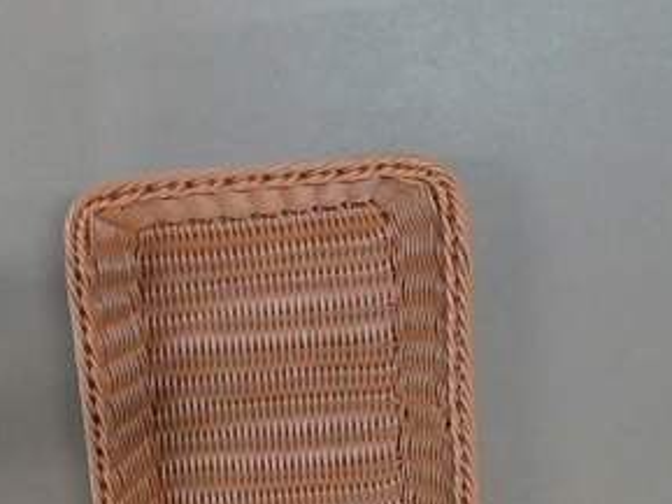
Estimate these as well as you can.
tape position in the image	not in frame
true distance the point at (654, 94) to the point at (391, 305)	21.5 cm
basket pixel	(273, 409)
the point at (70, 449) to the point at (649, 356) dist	40.2 cm
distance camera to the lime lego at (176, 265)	not in the image
